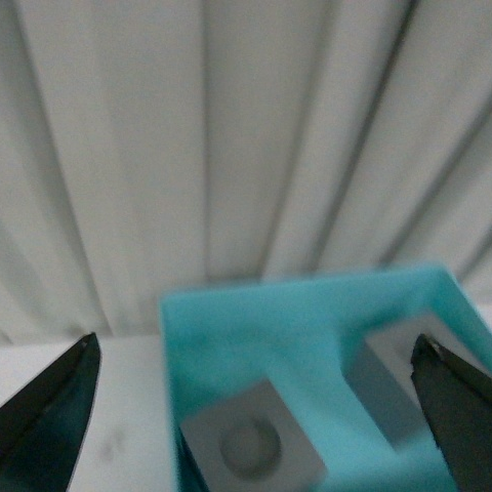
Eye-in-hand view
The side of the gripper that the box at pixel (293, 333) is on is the right.
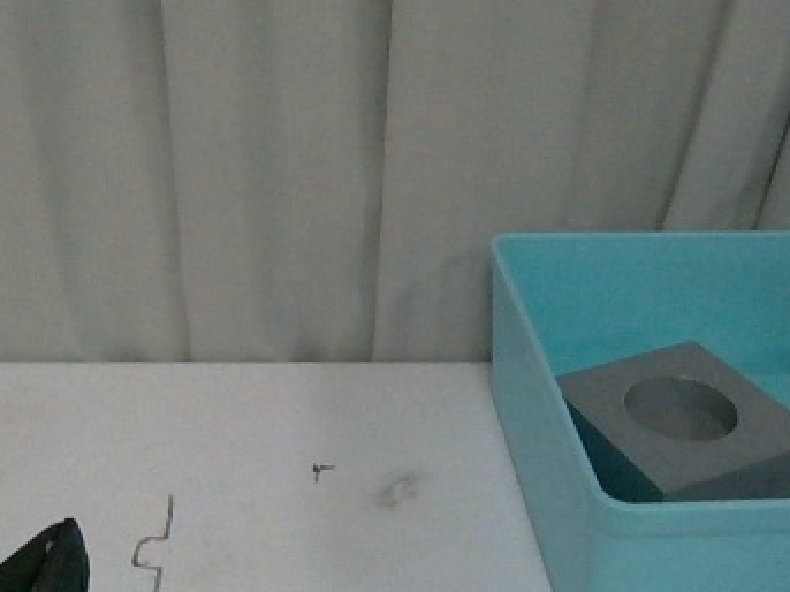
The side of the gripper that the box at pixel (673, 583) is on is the right.
